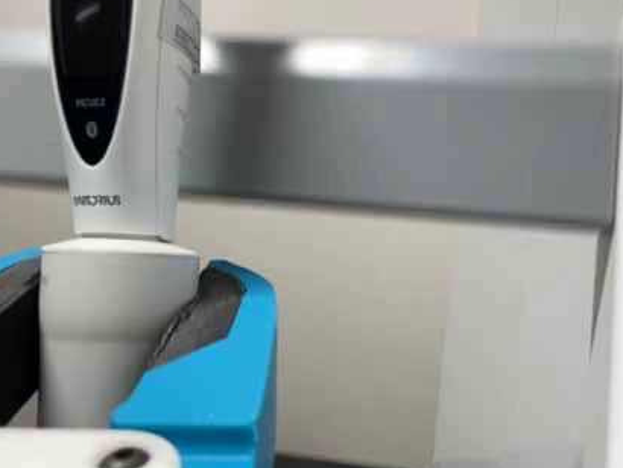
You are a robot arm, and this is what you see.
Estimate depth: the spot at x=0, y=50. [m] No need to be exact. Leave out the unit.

0.22

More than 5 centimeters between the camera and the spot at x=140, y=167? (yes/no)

yes

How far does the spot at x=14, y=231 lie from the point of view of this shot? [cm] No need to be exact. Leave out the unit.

108

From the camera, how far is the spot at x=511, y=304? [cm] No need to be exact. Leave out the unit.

35

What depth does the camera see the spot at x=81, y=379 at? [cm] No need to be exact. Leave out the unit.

11

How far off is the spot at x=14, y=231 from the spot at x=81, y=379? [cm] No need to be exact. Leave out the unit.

106

